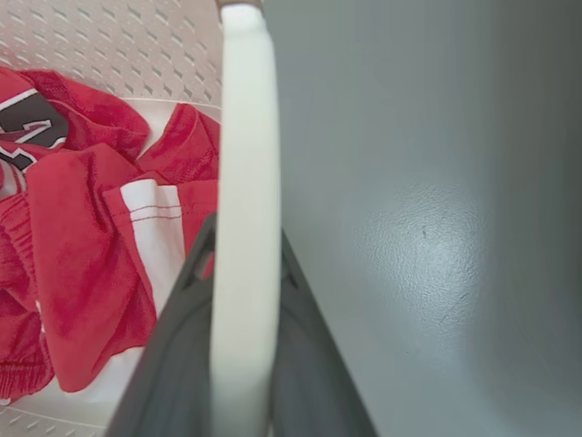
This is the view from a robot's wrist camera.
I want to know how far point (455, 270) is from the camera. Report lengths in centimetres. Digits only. 23.4
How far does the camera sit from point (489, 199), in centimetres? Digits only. 23.3
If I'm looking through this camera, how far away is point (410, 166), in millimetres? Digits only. 234
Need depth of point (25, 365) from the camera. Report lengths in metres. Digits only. 0.206
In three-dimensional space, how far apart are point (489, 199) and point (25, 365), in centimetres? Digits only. 25.0
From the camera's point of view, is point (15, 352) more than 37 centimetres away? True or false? False
